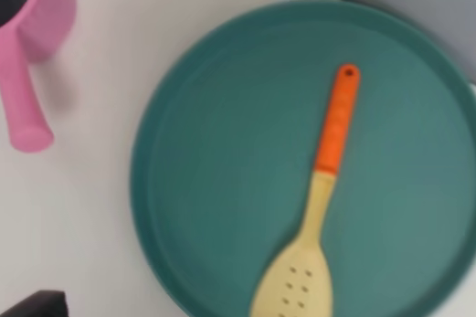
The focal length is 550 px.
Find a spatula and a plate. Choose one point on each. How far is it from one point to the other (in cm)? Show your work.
Spatula: pixel (312, 220), depth ≈ 34.1 cm
Plate: pixel (199, 155), depth ≈ 35.6 cm
Difference across the image ≈ 8.4 cm
Depth difference = 35.6 - 34.1 = 1.5 cm
Distance = sqrt(difference across the image^2 + depth difference^2) = sqrt(8.4^2 + 1.5^2) = 8.5 cm
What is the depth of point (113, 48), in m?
0.373
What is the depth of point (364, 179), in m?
0.347
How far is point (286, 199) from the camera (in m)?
0.349
